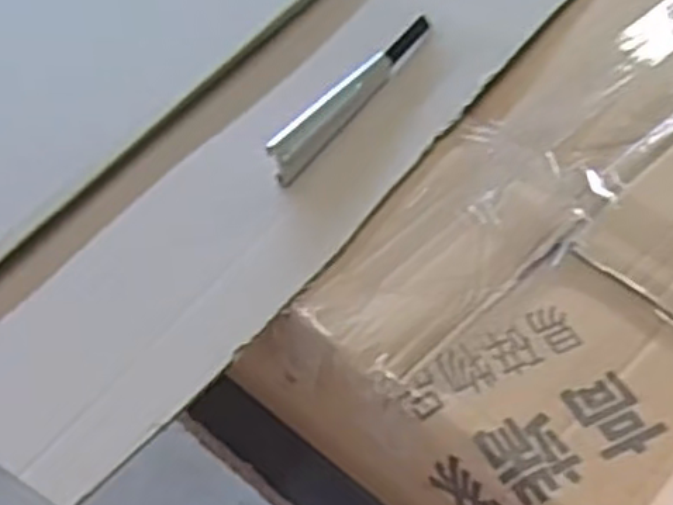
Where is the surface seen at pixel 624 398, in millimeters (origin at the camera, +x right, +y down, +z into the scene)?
(169, 86, 531)

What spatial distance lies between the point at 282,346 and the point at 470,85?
263 millimetres

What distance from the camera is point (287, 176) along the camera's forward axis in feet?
2.13

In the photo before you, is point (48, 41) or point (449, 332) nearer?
point (449, 332)

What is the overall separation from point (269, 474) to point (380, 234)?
0.714 feet

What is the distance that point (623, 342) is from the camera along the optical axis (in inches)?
21.98

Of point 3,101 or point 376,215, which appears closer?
point 376,215

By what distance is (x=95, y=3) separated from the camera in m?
1.12

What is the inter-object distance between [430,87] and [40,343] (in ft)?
1.12

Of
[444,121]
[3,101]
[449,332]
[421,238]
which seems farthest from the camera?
[3,101]

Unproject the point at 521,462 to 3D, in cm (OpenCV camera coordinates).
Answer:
(10.2, 11.6, 50.2)

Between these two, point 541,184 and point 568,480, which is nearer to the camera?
point 568,480

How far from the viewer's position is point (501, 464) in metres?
0.50

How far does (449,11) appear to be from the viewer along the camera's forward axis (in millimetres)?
774

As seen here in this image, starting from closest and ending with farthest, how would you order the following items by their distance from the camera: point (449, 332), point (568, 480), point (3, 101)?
point (568, 480) → point (449, 332) → point (3, 101)

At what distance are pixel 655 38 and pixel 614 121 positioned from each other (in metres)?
0.13

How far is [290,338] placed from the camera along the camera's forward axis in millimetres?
588

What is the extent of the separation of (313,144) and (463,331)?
183 mm

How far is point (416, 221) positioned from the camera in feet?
2.07

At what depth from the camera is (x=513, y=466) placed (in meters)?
0.50

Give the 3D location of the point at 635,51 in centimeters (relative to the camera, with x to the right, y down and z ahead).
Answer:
(25.0, -16.8, 77.2)

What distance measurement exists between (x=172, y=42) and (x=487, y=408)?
77.7 cm

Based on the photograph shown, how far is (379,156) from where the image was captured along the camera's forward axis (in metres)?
0.67
